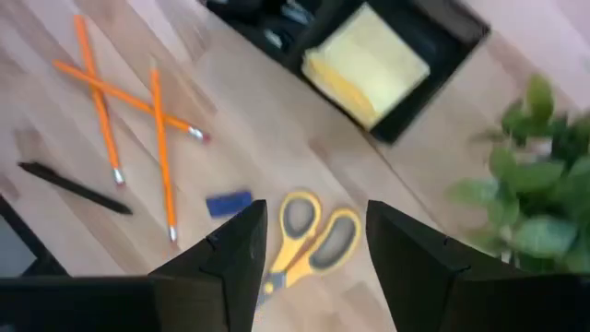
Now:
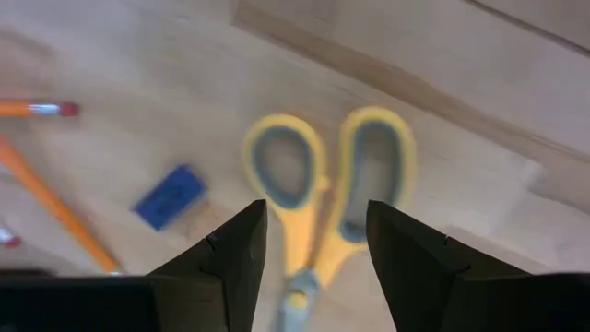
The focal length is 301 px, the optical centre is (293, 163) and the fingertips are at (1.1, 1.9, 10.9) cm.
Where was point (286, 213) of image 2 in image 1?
[287, 239]
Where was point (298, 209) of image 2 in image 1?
[294, 240]
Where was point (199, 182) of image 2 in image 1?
[251, 202]
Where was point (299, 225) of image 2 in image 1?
[291, 248]
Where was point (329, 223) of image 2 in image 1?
[305, 254]
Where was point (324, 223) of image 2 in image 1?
[302, 253]
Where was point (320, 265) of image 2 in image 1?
[290, 273]
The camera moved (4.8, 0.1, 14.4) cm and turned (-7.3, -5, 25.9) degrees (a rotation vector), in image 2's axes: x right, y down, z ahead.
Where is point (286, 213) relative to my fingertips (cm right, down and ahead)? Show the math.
In image 1: (287, 239)
Lens distortion: small
Corrected for the turn = (287, 239) rotated by (7.3, 5, -25.9) degrees = (337, 190)
Parallax in x = 337 - 286 = 51 px
Pixels from centre = 337 - 293 = 44 px
Depth = (focal length × move right - pixels from centre × move ahead) / parallax = (301 × 4.8 - 44 × 14.4) / 51 = (1444.8 - 633.6) / 51 = 811.2 / 51 = 15.9 cm
Right of the camera = (x - centre x) × depth / focal length = (286 - 293) × 15.9 / 301 = -0.4 cm
Down from the camera = (y - centre y) × depth / focal length = (213 - 163) × 15.9 / 301 = 2.6 cm
Offset = (right, down, depth) - fingertips = (-0.4, 2.6, 15.9) - (1.1, 1.9, 10.9) = (-1.5, 0.7, 5.0) cm
Would closing now pinch that exact spot? no
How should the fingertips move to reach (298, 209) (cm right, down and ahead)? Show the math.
In image 1: (294, 240)
Lens distortion: small
Corrected for the turn = (294, 240) rotated by (7.3, 5, -25.9) degrees = (344, 188)
Parallax in x = 344 - 298 = 46 px
Pixels from centre = 344 - 293 = 51 px
Depth = (focal length × move right - pixels from centre × move ahead) / parallax = (301 × 4.8 - 51 × 14.4) / 46 = (1444.8 - 734.4) / 46 = 710.4 / 46 = 15.4 cm
Right of the camera = (x - centre x) × depth / focal length = (298 - 293) × 15.4 / 301 = 0.3 cm
Down from the camera = (y - centre y) × depth / focal length = (209 - 163) × 15.4 / 301 = 2.4 cm
Offset = (right, down, depth) - fingertips = (0.3, 2.4, 15.4) - (1.1, 1.9, 10.9) = (-0.8, 0.5, 4.5) cm
Would closing now pinch that exact spot? no
